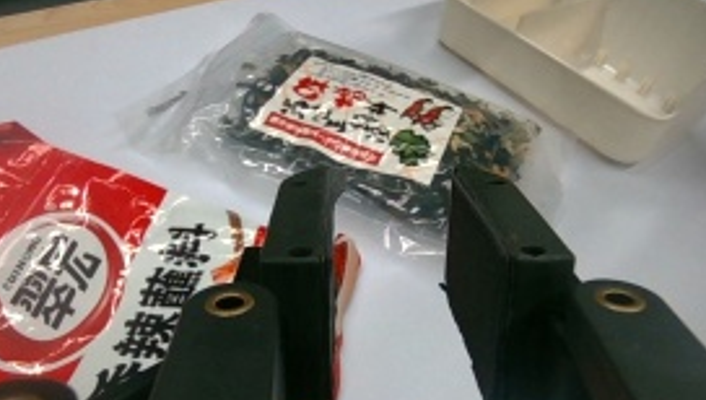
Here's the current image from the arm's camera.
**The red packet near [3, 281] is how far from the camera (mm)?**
Somewhere near 254 mm.

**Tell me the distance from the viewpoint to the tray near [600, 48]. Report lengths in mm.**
I'd say 537 mm.

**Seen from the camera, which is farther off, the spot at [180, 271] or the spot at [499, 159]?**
I think the spot at [499, 159].

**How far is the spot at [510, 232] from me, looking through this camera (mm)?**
Roughly 87 mm from the viewpoint.

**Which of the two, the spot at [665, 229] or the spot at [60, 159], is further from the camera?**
It's the spot at [665, 229].

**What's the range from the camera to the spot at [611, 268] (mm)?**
I'd say 357 mm.

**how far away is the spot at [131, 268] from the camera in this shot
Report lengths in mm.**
282 mm from the camera.

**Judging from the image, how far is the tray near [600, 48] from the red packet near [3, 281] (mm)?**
Around 516 mm.

